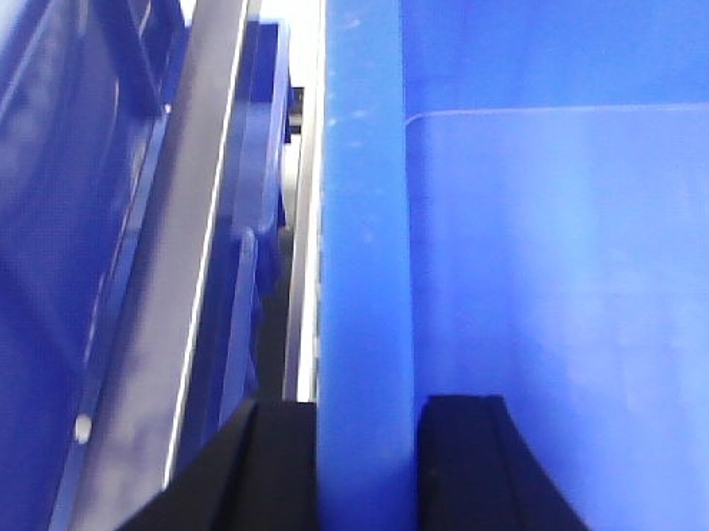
### I'd like to know which is nearer the camera: the point at 441,284 or the blue bin at 364,245.
blue bin at 364,245

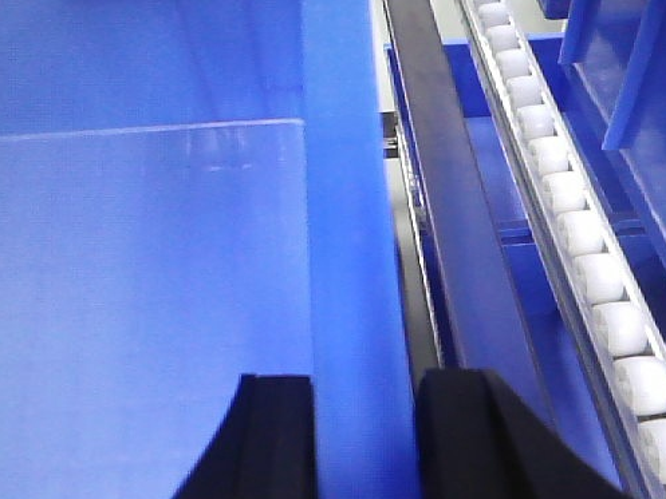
### I'd like to know which is nearer the camera: the point at 508,98 or the white roller track at 575,244.
white roller track at 575,244

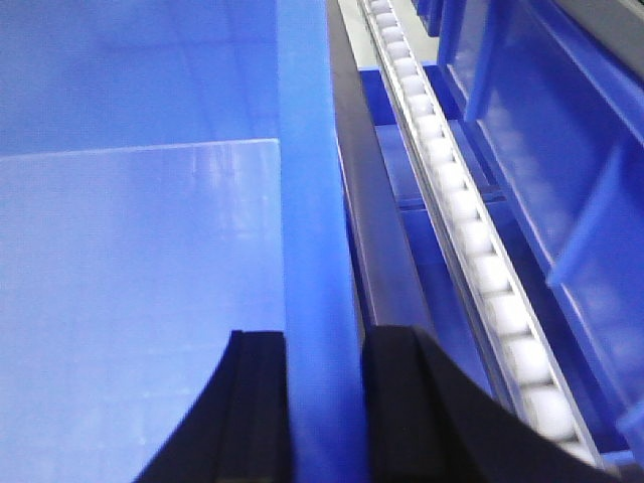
### I'd like to know which is nearer the camera: the point at 415,400 or the roller track at 463,231.
point at 415,400

